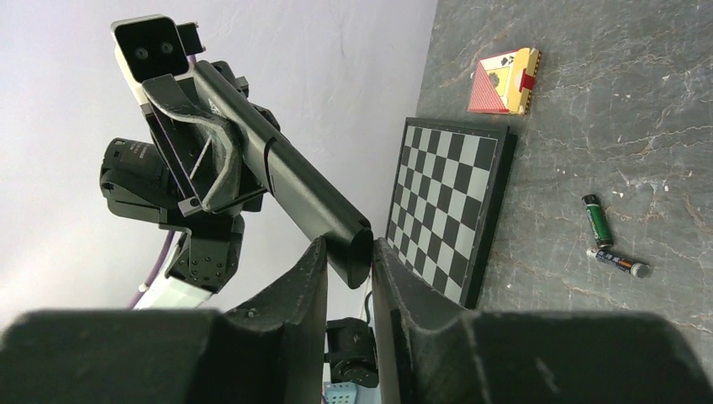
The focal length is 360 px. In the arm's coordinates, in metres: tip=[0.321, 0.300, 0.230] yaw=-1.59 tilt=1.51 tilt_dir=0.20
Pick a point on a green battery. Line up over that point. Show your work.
Green battery: pixel (595, 212)
Spot straight below the gripper: right of the picture
Error right in the picture ≈ -0.058 m
Error up in the picture ≈ 0.067 m
Picture right, in the arm's axes = (cos(yaw), sin(yaw)) = (cos(-1.59), sin(-1.59)) = (-0.019, -1.000)
Picture up, in the arm's axes = (-sin(yaw), cos(yaw)) = (1.000, -0.019)
Move = error right * picture right + error up * picture up = -0.058 * (-0.019, -1.000) + 0.067 * (1.000, -0.019) = (0.068, 0.057) m
Goal = tip + move = (0.321, 0.300) + (0.068, 0.057) = (0.389, 0.357) m
Length of the move = sqrt(0.068^2 + 0.057^2) = 0.089 m
Lined up before moving (within 0.02 m)? 0.089 >= 0.02, so no
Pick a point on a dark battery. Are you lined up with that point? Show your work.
Dark battery: pixel (635, 268)
Spot straight below the gripper: right of the picture
Error right in the picture ≈ -0.042 m
Error up in the picture ≈ 0.017 m
Picture right, in the arm's axes = (cos(yaw), sin(yaw)) = (cos(-1.59), sin(-1.59)) = (-0.019, -1.000)
Picture up, in the arm's axes = (-sin(yaw), cos(yaw)) = (1.000, -0.019)
Move = error right * picture right + error up * picture up = -0.042 * (-0.019, -1.000) + 0.017 * (1.000, -0.019) = (0.018, 0.042) m
Goal = tip + move = (0.321, 0.300) + (0.018, 0.042) = (0.339, 0.342) m
Length of the move = sqrt(0.018^2 + 0.042^2) = 0.046 m
Lined up (within 0.02 m)? 0.046 >= 0.02, so no
